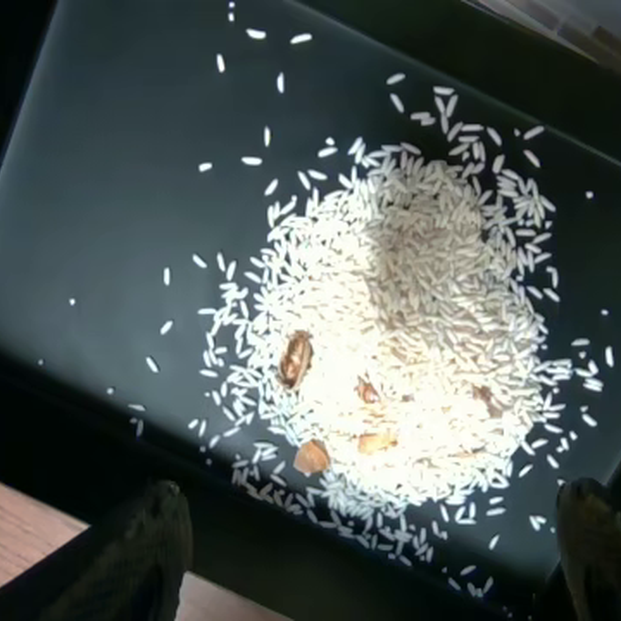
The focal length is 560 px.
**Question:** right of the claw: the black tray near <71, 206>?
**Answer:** no

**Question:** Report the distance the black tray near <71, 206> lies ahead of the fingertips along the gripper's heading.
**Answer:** ~12.6 centimetres

